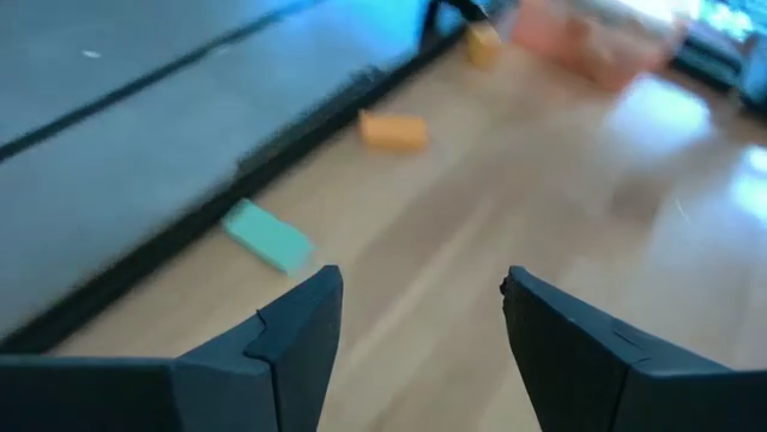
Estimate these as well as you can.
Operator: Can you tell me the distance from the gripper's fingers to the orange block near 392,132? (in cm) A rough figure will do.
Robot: 29 cm.
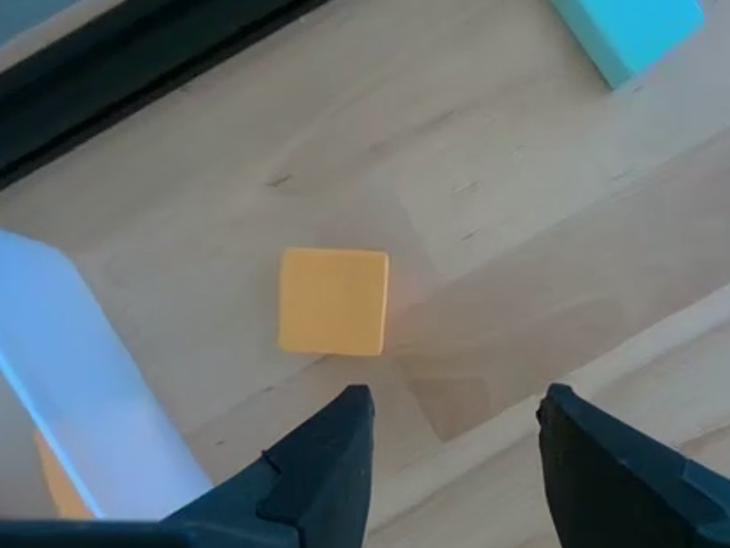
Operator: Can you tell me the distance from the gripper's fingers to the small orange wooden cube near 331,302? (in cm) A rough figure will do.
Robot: 6 cm.
